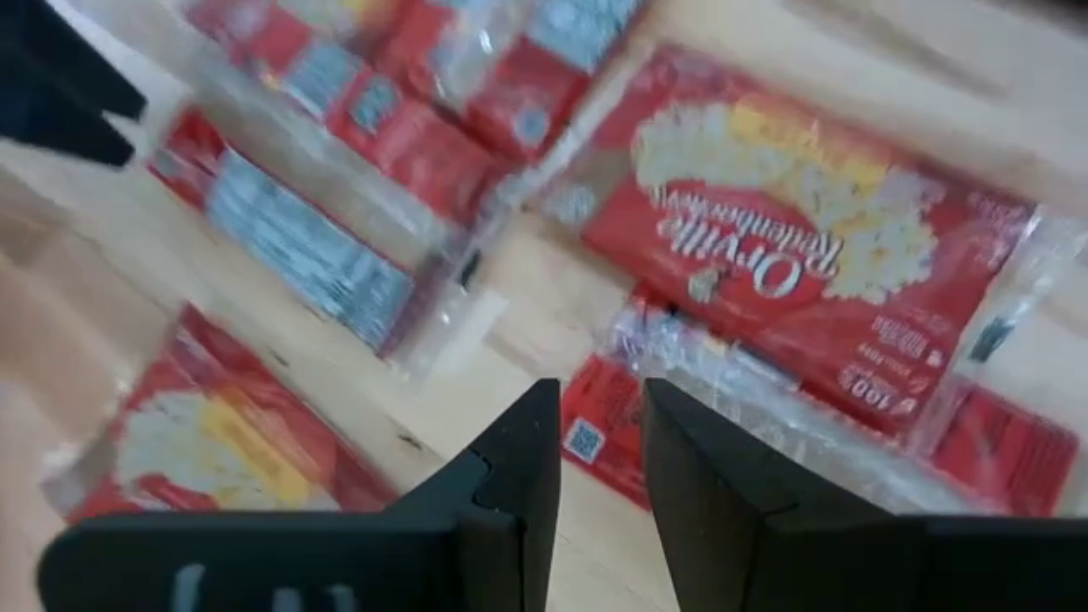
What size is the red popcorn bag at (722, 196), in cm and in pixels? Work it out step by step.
True span ≈ 17.8 cm
Endpoints: (582, 123), (979, 329)
Span in pixels = √((979 − 582)² + (329 − 123)²) = 447 px
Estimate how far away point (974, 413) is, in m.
0.190
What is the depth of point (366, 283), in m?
0.229
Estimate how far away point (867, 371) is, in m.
0.179
